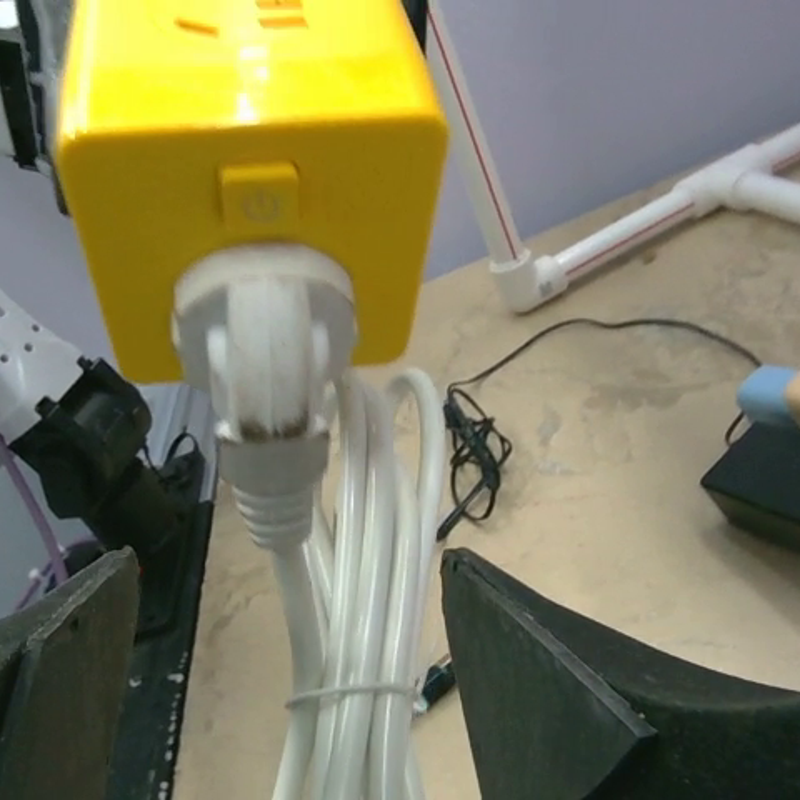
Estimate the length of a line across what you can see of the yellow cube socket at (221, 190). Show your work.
Real span ≈ 5.7 cm
Edge pixels: (64, 190), (437, 190)
Span in the image = 437 − 64 = 373 px
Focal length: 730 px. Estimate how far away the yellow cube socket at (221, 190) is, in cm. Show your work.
Depth = focal length × real span ÷ span in the image = 730 × 5.7 ÷ 373 = 11.2 cm
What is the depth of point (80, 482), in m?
0.485
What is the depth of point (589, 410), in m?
0.471
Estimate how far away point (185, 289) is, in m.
0.120
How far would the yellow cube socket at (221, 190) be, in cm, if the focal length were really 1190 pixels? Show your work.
Depth = focal length × real span ÷ span in the image = 1190 × 5.7 ÷ 373 = 18.2 cm
